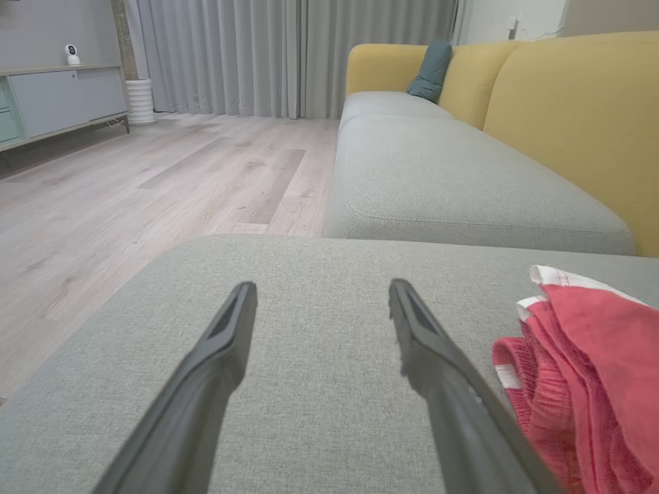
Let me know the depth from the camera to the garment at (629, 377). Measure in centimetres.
Roughly 16.8 centimetres.
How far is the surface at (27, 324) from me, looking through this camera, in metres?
Roughly 0.784 metres.
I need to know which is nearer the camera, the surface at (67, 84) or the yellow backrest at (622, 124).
The yellow backrest at (622, 124).
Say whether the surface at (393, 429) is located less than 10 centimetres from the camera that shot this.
No.
